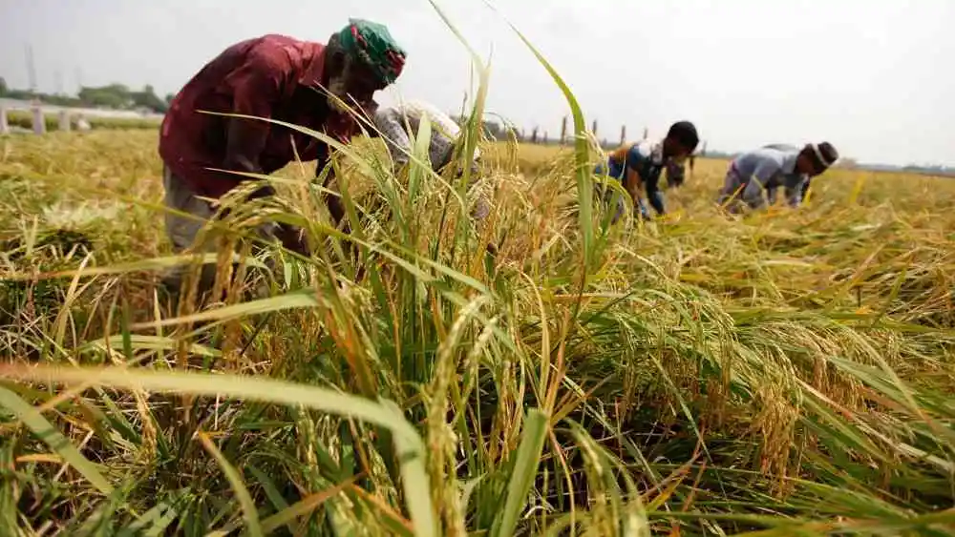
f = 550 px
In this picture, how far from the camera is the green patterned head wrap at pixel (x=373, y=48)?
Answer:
around 1.66 m
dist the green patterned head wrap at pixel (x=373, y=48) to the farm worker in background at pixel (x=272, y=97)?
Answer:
around 0.35 m
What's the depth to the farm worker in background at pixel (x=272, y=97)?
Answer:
around 1.70 m
